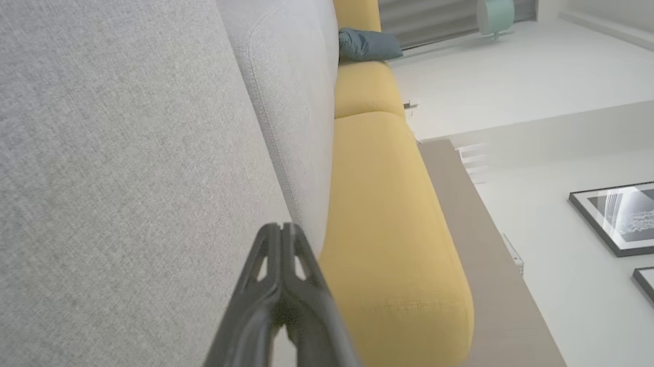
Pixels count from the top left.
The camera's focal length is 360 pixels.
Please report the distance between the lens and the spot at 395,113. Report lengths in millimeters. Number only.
1807

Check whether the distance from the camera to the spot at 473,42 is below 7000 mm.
Yes

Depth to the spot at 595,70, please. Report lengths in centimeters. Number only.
239.6

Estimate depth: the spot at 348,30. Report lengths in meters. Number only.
2.466

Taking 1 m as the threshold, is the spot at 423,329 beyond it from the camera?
No

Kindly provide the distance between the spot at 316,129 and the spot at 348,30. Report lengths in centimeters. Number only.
184.2

